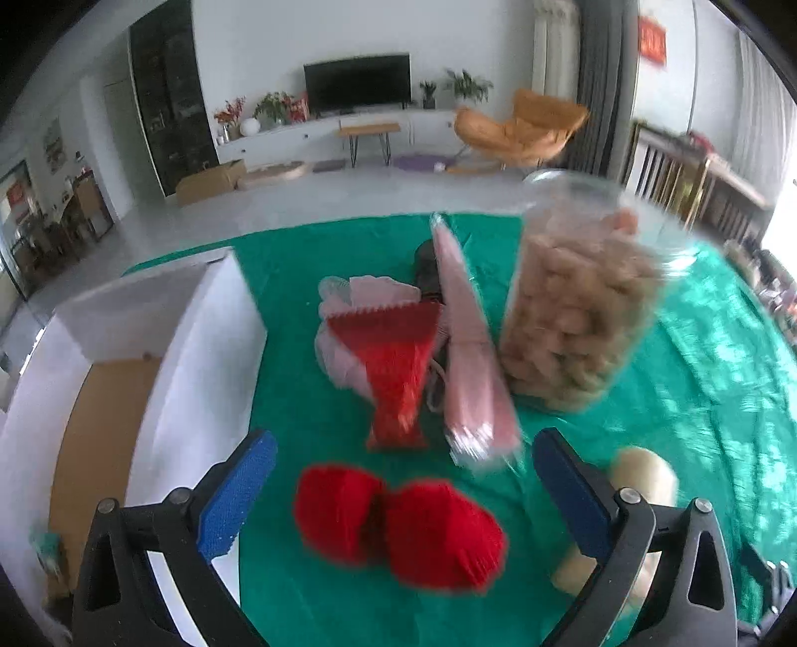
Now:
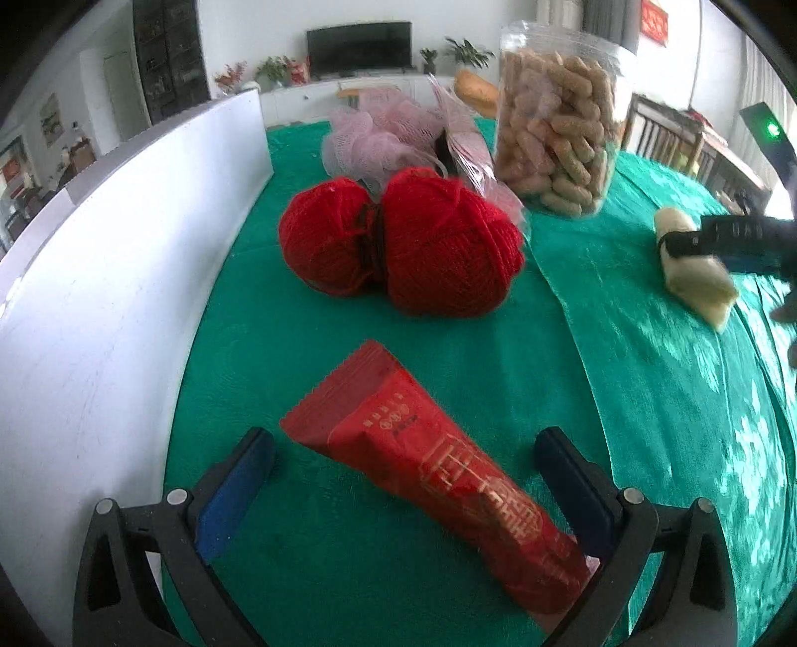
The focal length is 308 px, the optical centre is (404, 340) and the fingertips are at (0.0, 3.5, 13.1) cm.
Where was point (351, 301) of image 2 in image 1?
[353, 567]
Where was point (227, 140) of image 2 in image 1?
[210, 348]
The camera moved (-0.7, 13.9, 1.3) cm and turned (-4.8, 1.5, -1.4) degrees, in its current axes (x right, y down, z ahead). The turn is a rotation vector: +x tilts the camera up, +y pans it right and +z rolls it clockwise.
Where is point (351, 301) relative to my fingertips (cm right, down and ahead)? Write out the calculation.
In image 1: (353, 567)
Lens distortion: too large to triangulate
Depth ~ 15.0 cm
Right of the camera = (x - centre x) * depth / focal length = (351 - 404) * 15.0 / 308 = -2.6 cm
Down from the camera = (y - centre y) * depth / focal length = (301 - 340) * 15.0 / 308 = -1.9 cm
Offset = (right, down, depth) - fingertips = (-2.6, -1.9, 15.0) - (0.0, 3.5, 13.1) = (-2.6, -5.4, 1.9) cm
Is that point where the fingertips would close? no
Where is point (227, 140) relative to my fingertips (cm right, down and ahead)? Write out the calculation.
In image 1: (210, 348)
Lens distortion: too large to triangulate
Depth ~ 15.5 cm
Right of the camera ~ -12.4 cm
Down from the camera ~ -14.1 cm
Offset = (right, down, depth) - fingertips = (-12.4, -14.1, 15.5) - (0.0, 3.5, 13.1) = (-12.4, -17.6, 2.4) cm
Is that point where the fingertips would close? no
